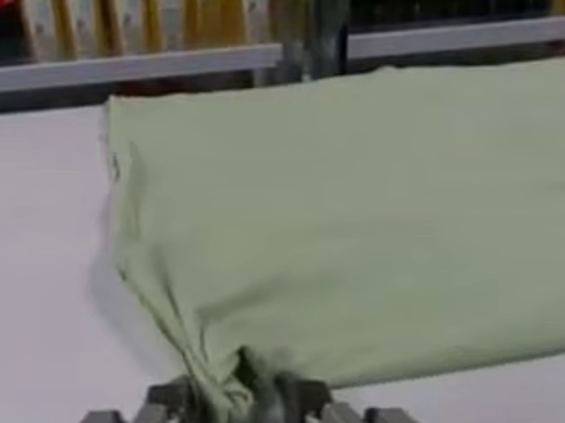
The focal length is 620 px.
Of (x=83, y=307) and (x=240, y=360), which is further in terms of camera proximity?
(x=83, y=307)

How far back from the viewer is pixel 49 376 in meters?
0.245

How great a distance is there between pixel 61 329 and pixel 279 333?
100 millimetres

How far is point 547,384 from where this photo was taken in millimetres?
254

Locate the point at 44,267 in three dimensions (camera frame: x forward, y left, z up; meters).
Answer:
(0.320, 0.128, -0.030)

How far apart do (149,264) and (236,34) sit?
865 millimetres

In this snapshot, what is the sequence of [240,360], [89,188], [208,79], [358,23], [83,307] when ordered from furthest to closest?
[208,79] → [358,23] → [89,188] → [83,307] → [240,360]

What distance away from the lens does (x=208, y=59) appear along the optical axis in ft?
3.547

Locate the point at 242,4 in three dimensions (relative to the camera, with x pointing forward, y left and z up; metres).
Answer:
(1.087, 0.074, 0.353)

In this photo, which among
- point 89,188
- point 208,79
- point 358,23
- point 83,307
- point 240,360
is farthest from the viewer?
point 208,79

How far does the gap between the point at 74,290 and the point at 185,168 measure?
150 mm

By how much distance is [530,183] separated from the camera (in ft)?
1.362

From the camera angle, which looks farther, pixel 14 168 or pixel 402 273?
pixel 14 168

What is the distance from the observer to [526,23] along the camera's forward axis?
121.3cm

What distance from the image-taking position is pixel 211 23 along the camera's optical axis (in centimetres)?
109.1

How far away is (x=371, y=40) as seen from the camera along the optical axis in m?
1.143

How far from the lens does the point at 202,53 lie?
1.074 metres

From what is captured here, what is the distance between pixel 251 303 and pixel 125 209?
0.113 meters

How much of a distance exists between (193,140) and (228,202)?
0.351ft

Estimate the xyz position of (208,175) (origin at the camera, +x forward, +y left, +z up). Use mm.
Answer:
(420, 52, 24)

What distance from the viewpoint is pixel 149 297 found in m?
0.283

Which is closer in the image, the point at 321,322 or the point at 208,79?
the point at 321,322

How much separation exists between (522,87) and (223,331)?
421 mm
